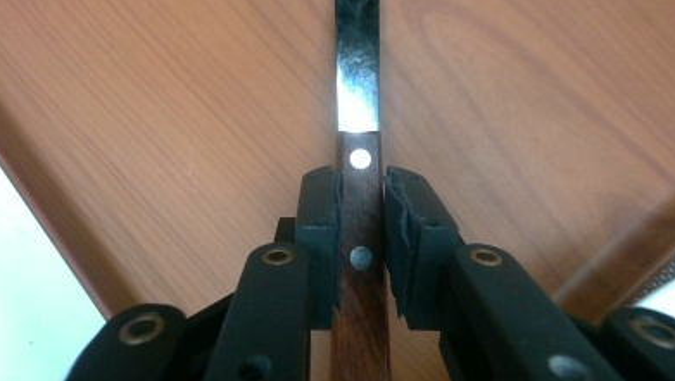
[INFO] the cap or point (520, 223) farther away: Not found
[INFO] depth order the knife vs point (19, 293) - farther: point (19, 293)
